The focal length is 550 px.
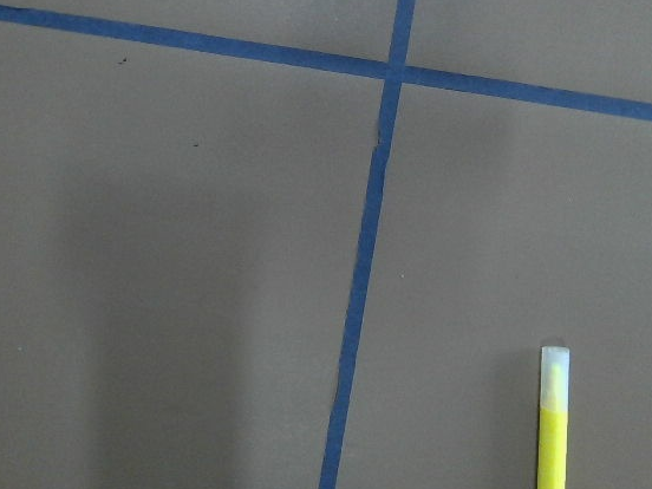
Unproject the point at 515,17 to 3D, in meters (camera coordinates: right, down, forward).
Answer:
(0.111, -0.134, 0.320)

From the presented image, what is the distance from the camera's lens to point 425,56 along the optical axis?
32.1 cm

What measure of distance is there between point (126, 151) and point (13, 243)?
8.8 cm

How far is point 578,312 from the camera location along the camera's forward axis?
0.33 m

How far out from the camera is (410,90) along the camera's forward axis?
0.32m

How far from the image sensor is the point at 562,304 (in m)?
0.33

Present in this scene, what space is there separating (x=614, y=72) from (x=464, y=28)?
0.303 feet

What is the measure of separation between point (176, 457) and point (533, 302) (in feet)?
0.77

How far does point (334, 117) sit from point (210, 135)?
7.4 centimetres

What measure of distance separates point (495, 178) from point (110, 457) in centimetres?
28.7

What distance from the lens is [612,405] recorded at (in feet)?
1.11

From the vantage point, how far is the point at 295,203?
0.33 m

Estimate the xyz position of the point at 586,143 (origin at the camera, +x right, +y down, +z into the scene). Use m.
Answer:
(0.154, -0.060, 0.326)

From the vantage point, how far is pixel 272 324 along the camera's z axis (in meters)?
0.33

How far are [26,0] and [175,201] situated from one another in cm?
14.7

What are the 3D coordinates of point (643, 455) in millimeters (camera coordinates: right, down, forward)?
(193, 128, 340)

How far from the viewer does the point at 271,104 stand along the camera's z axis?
32.1 cm

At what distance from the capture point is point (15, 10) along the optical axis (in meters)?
0.31
